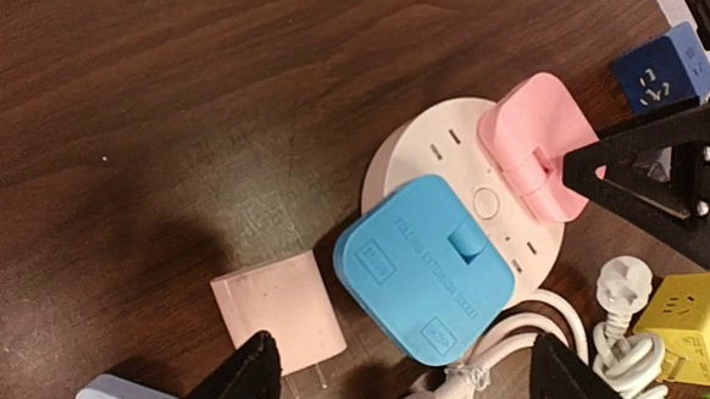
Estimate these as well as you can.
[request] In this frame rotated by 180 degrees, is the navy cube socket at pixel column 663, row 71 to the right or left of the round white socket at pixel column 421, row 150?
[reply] left
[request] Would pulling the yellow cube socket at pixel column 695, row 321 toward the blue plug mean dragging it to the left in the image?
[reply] yes
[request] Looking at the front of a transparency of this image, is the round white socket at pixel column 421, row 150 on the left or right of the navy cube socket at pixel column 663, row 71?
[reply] left
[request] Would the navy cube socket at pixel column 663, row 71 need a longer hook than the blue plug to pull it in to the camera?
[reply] yes
